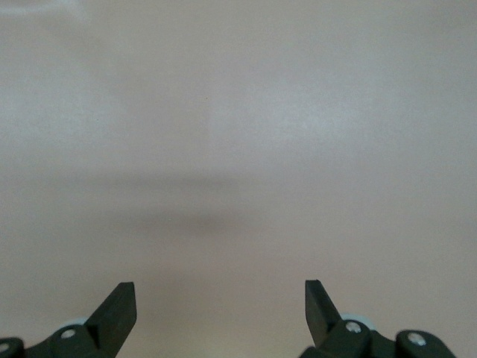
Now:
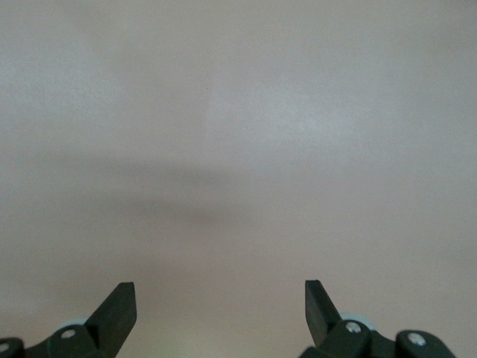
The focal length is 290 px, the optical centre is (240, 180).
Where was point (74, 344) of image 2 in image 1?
on the gripper
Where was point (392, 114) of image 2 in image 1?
[395, 101]
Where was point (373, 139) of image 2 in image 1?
[378, 128]
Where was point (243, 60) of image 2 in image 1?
[238, 66]
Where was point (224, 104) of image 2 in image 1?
[225, 112]
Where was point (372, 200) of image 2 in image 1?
[385, 190]
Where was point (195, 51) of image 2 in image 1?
[191, 63]
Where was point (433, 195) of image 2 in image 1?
[447, 179]
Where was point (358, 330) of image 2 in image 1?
on the gripper
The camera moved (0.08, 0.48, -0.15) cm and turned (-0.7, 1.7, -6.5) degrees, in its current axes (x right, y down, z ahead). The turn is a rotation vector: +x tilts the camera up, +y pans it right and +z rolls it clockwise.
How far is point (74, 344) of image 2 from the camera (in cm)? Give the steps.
Match in image 1: it moves with the camera, so can't triangulate
Depth ~ 9.8 cm
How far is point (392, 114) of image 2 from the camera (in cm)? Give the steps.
Match in image 1: (395, 101)
Lens distortion: small
Without the rotation = (395, 101) rotated by (0.7, -1.7, 6.5) degrees = (393, 116)
Parallax in y = 116 - 114 = 2 px, too small to triangulate
Depth ~ 58.6 cm
